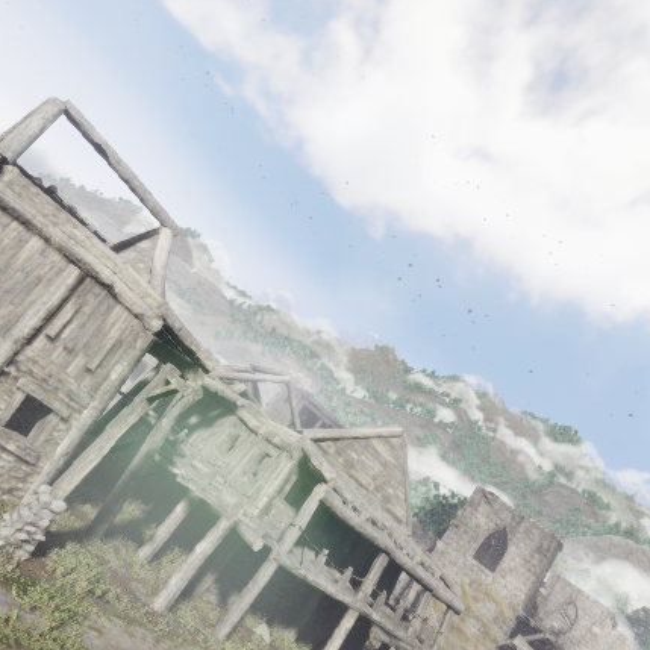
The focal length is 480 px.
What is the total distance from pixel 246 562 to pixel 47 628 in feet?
29.0

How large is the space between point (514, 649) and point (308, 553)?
20.7m

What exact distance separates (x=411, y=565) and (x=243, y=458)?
778 centimetres

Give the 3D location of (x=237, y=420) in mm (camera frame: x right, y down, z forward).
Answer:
(-3699, 4120, 20591)

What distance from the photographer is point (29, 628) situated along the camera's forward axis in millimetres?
7993

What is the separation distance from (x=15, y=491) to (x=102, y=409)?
2.58 m

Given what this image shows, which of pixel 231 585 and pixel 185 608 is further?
pixel 231 585

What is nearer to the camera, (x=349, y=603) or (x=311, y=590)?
(x=349, y=603)

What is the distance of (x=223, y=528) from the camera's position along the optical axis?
13.1m

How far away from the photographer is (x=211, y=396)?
2179 centimetres

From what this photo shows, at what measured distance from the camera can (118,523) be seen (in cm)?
1580

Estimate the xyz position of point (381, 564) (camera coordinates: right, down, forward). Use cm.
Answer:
(206, 872, 1729)

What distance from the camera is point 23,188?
10.7 m

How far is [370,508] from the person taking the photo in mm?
17879

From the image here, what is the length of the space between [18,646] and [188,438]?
14.0 meters

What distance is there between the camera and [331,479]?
15.3 m

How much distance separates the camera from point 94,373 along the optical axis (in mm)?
12267

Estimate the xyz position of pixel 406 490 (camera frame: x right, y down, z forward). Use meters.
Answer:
(3.67, 7.40, 21.26)

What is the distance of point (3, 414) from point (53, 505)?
2603mm

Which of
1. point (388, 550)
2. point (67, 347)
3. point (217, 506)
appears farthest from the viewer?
point (388, 550)

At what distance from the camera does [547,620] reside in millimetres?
46481

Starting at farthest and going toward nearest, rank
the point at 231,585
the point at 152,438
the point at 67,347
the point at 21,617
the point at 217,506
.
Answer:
the point at 231,585
the point at 152,438
the point at 217,506
the point at 67,347
the point at 21,617

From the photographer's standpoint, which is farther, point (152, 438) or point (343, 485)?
point (343, 485)
